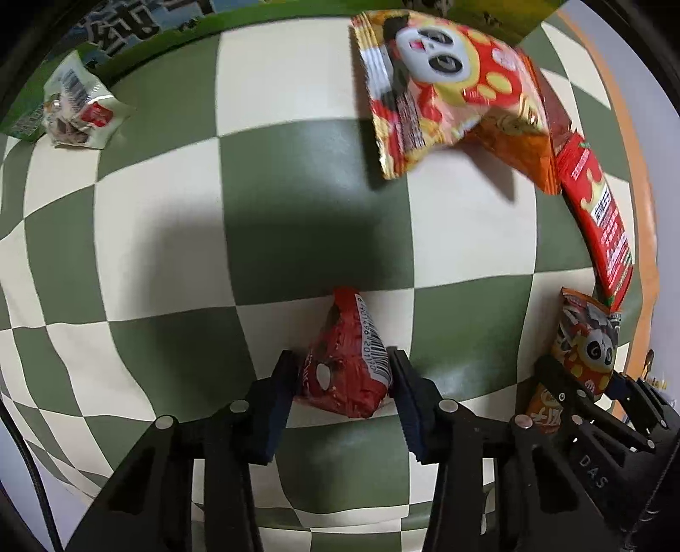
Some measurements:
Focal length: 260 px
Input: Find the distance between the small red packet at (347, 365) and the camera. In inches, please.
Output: 3.4 in
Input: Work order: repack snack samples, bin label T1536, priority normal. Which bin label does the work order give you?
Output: The work order gives the bin label T1536.
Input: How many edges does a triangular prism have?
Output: Nine edges
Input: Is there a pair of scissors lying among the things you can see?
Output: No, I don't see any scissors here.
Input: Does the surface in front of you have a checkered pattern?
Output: Yes, it does.
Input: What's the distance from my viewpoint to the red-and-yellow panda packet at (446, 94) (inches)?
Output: 2.2 in
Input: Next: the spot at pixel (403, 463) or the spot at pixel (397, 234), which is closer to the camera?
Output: The spot at pixel (397, 234)
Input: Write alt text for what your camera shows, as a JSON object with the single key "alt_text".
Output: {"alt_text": "Black gripper fingers around a small red packet on a green and white checkered cloth, with other colorful snack packets nearby."}
